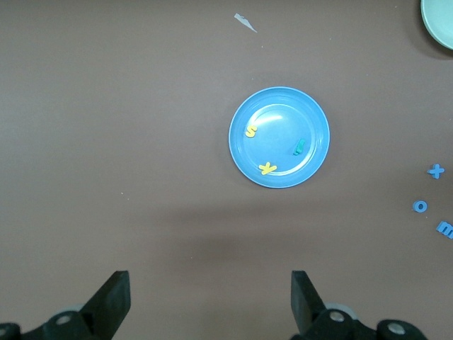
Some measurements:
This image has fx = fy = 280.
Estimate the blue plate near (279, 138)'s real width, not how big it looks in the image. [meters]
0.197
